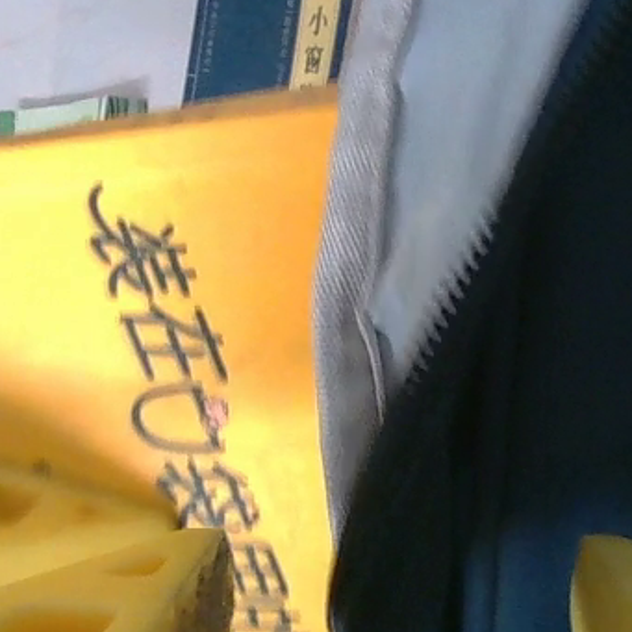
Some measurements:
Starting at the middle of the photo, does the path to the yellow book at pixel 76,304 head away from or towards the left border?
Towards.
If the navy book at pixel 271,13 and the yellow book at pixel 76,304 were towed in a line straight toward the camera, would the yellow book at pixel 76,304 be in front?
Yes.
With only the camera's flash lighting them and equally reflective surfaces, which should I tell someone will look brighter, the yellow book at pixel 76,304 or the navy book at pixel 271,13?
The yellow book.
